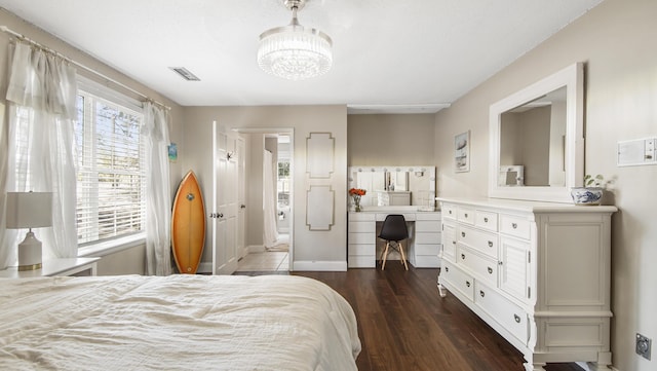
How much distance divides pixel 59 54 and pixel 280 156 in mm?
5258

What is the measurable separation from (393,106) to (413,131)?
795 mm

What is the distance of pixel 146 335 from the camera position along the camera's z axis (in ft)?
3.31

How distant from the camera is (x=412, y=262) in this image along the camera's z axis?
15.3 feet

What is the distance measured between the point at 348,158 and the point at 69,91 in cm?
361

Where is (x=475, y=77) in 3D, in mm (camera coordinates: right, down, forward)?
(1666, -1219, 3270)

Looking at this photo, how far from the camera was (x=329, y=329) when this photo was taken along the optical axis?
1.23 metres

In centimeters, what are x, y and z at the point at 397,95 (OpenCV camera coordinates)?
(94, -122, 390)

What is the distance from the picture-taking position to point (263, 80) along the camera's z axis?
338 centimetres

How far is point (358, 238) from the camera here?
4492 mm

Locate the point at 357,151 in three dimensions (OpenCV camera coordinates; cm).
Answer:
(50, -58, 497)

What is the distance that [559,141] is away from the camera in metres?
2.24

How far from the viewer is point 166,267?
3.66 metres

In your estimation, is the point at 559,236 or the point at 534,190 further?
the point at 534,190

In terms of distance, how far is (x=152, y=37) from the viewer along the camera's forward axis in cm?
241

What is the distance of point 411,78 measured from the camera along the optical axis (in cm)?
331

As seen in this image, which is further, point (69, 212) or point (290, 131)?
point (290, 131)

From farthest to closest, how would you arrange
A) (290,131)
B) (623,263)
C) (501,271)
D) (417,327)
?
1. (290,131)
2. (417,327)
3. (501,271)
4. (623,263)

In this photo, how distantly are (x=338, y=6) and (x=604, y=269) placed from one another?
2452 millimetres

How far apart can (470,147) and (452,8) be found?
2.15m

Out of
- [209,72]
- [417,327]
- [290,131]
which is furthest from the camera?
[290,131]

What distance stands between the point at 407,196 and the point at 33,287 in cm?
449

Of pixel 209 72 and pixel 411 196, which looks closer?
pixel 209 72
